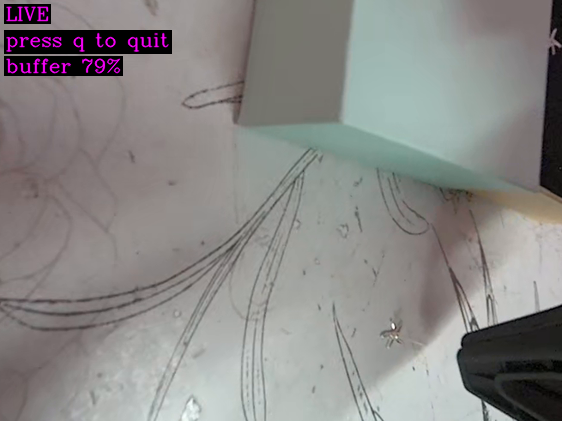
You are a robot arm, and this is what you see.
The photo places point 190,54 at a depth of 13.6 cm.
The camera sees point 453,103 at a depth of 14.4 cm.
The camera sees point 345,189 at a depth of 17.4 cm.
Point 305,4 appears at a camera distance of 13.2 cm.
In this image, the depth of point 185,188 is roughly 13.8 cm.
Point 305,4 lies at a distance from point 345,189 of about 5.9 cm.
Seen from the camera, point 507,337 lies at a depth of 17.6 cm.
